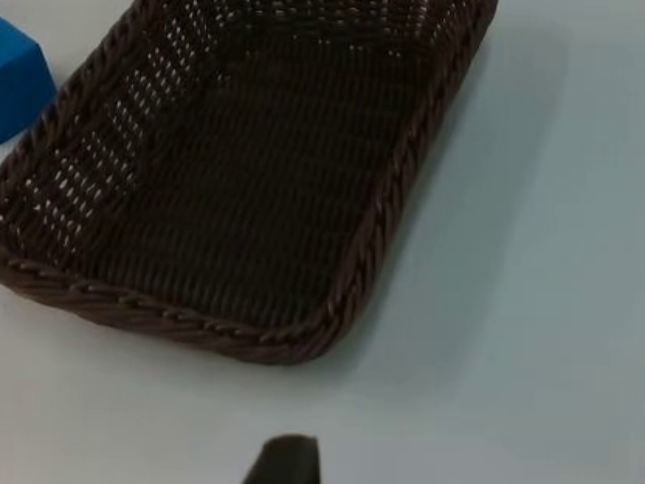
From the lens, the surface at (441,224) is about 20 inches away.
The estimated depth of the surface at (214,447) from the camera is 17 inches.
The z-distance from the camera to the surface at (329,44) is 24 inches.
